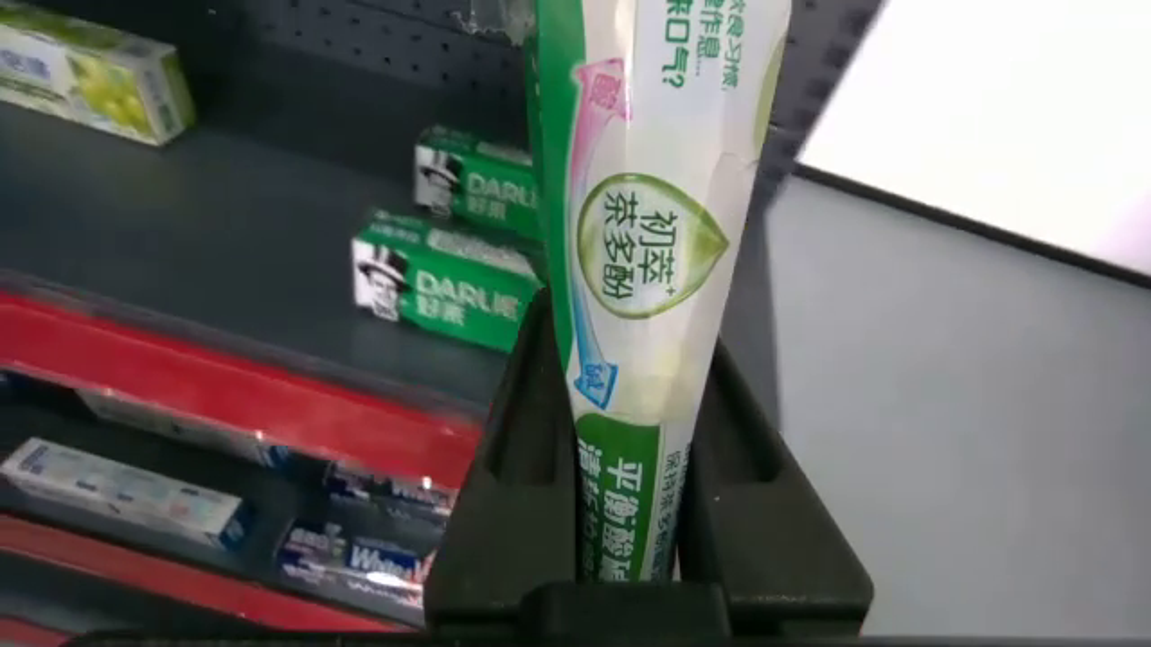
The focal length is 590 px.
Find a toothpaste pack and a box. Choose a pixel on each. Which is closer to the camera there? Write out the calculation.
Toothpaste pack: at (58, 473), depth ≈ 60.1 cm
Box: at (94, 74), depth ≈ 35.0 cm
Depths: 35.0 < 60.1
Closer: box
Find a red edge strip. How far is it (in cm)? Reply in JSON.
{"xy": [166, 577], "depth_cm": 61.7}
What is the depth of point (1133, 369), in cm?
180.1
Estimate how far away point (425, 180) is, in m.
0.366
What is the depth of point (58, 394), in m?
0.670
